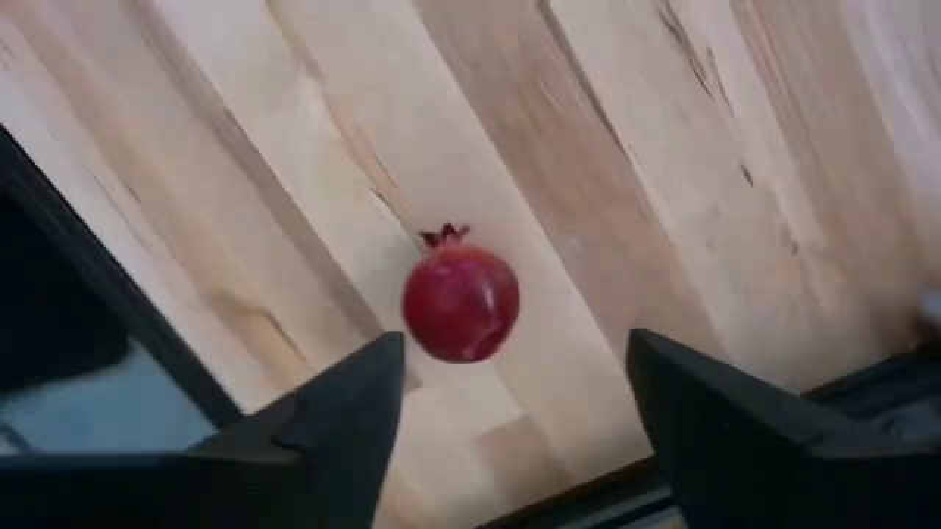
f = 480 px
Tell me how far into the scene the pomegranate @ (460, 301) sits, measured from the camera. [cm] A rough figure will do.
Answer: 18cm
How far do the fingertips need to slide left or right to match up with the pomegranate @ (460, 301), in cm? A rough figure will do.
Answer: left by 2cm
